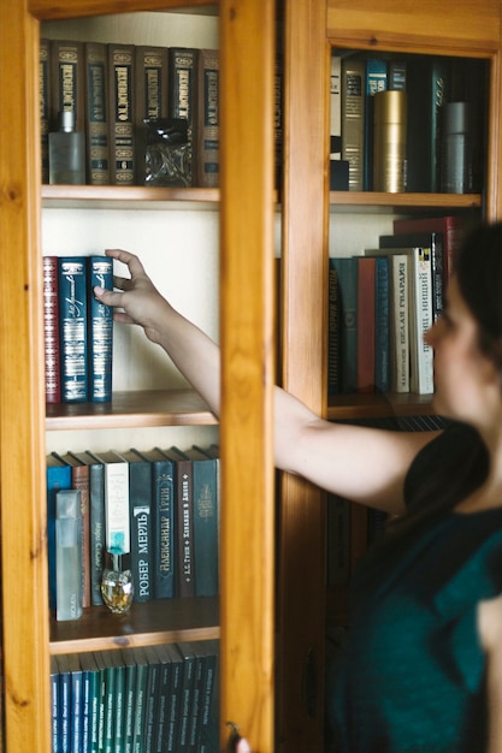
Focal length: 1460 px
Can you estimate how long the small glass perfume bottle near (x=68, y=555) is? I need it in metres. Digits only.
0.17

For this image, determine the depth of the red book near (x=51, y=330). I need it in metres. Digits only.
1.95

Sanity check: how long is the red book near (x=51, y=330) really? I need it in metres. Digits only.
0.19

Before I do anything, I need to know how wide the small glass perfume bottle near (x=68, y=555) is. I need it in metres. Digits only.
0.03

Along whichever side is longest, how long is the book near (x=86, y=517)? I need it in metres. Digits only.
0.21

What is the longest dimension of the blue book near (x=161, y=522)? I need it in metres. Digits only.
0.21

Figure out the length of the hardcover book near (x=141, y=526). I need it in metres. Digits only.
0.20

